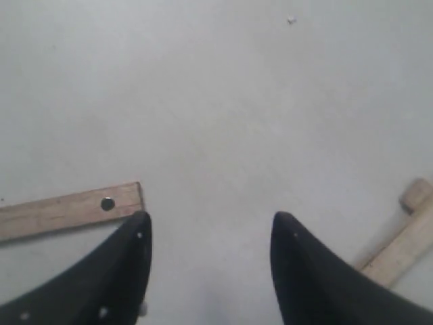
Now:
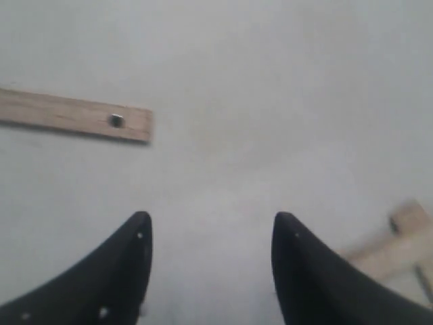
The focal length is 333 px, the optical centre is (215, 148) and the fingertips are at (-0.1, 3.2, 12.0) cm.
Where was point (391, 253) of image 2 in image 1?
[413, 234]
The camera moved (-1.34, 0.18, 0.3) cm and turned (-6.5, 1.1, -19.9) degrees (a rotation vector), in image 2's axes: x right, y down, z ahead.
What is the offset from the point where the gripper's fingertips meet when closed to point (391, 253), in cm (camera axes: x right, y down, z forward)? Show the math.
Match in image 1: (413, 234)
Lens distortion: small
Corrected for the turn = (413, 234) rotated by (6.5, -1.1, 19.9) degrees = (365, 253)
Parallax in x = 365 - 391 = -26 px
Pixels from centre = 365 - 215 = 150 px
Depth = (focal length * move right - pixels from centre * move ahead) / parallax = (333 * (-1.34) - 150 * 0.3) / (-26) = (-446.22 - 45) / (-26) = -491.22 / (-26) = 18.9 cm
Right of the camera = (x - centre x) * depth / focal length = (391 - 215) * 18.9 / 333 = 10.0 cm
Down from the camera = (y - centre y) * depth / focal length = (253 - 148) * 18.9 / 333 = 6.0 cm
Offset = (right, down, depth) - fingertips = (10.0, 6.0, 18.9) - (-0.1, 3.2, 12.0) = (10.1, 2.8, 6.9) cm
Is that point where the fingertips would close? no
